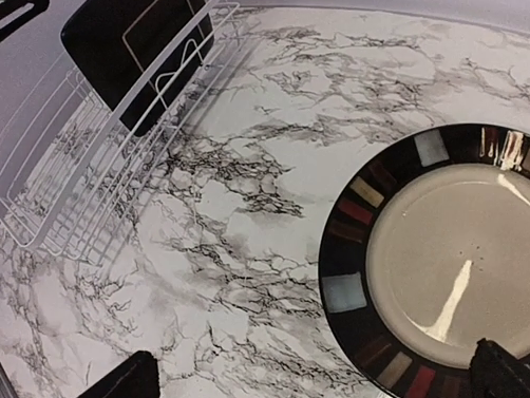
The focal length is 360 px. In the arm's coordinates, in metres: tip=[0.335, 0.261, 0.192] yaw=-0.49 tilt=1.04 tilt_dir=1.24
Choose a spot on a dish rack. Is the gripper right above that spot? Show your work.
Dish rack: pixel (67, 190)
Spot straight below the gripper: (367, 384)
Offset right in the image: about -0.260 m
Offset up in the image: about 0.155 m
Image right, in the arm's axes = (cos(yaw), sin(yaw)) = (cos(-0.49), sin(-0.49)) = (0.882, -0.471)
Image up, in the arm's axes = (-sin(yaw), cos(yaw)) = (0.471, 0.882)
Move = offset right * image right + offset up * image up = -0.260 * (0.882, -0.471) + 0.155 * (0.471, 0.882) = (-0.156, 0.259) m
Target = tip + move = (0.335, 0.261) + (-0.156, 0.259) = (0.179, 0.520) m
Distance to move = sqrt((-0.156)^2 + 0.259^2) = 0.302 m
Lined up (within 0.02 m)? 0.302 >= 0.02, so no
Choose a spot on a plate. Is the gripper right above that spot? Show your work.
Plate: pixel (470, 234)
Spot straight below the gripper: (367, 384)
Offset right in the image: about 0.082 m
Offset up in the image: about 0.098 m
Image right, in the arm's axes = (cos(yaw), sin(yaw)) = (cos(-0.49), sin(-0.49)) = (0.882, -0.471)
Image up, in the arm's axes = (-sin(yaw), cos(yaw)) = (0.471, 0.882)
Move = offset right * image right + offset up * image up = 0.082 * (0.882, -0.471) + 0.098 * (0.471, 0.882) = (0.118, 0.048) m
Target = tip + move = (0.335, 0.261) + (0.118, 0.048) = (0.453, 0.309) m
Distance to move = sqrt(0.118^2 + 0.048^2) = 0.127 m
Lined up (within 0.02 m)? 0.127 >= 0.02, so no
